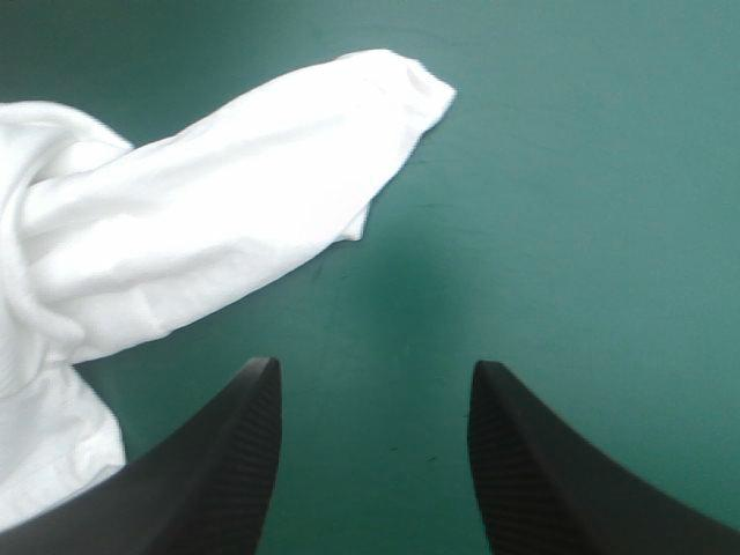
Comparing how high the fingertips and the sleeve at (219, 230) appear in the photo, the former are lower.
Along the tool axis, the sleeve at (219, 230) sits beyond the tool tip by 6.4 in.
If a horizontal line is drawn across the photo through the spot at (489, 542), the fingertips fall above it.
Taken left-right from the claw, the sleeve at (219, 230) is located 3.0 in to the left.
